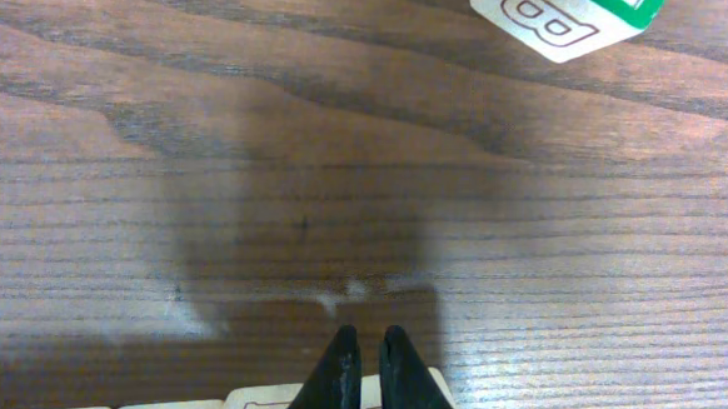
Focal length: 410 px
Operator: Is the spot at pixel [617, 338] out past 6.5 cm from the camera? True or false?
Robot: true
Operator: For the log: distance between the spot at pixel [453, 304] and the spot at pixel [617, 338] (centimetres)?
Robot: 5.3 cm
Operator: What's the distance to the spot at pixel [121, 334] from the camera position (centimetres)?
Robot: 10.8 cm
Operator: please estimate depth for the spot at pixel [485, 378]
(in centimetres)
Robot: 11.9 cm
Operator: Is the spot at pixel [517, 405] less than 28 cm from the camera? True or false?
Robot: true
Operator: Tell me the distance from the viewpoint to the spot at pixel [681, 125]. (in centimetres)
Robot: 11.3 cm
